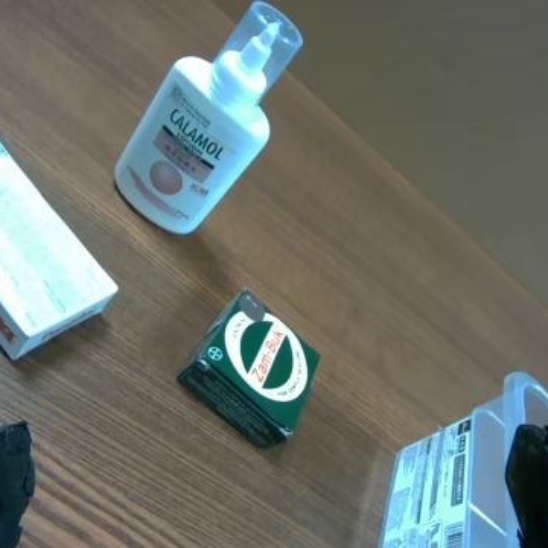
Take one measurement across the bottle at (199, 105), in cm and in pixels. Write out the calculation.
Actual size ≈ 6.2 cm
Edges: (163, 81), (261, 147)
Apparent size = √((261 - 163)² + (147 - 81)²) = 118 px
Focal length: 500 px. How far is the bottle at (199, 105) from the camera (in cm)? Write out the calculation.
Distance = focal length · actual size / apparent size = 500 · 6.2 / 118 = 26.3 cm
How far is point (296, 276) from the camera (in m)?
0.368
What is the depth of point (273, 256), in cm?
36.4
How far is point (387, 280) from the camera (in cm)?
44.6
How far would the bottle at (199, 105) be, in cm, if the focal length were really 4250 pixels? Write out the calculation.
Distance = focal length · actual size / apparent size = 4250 · 6.2 / 118 = 223.3 cm
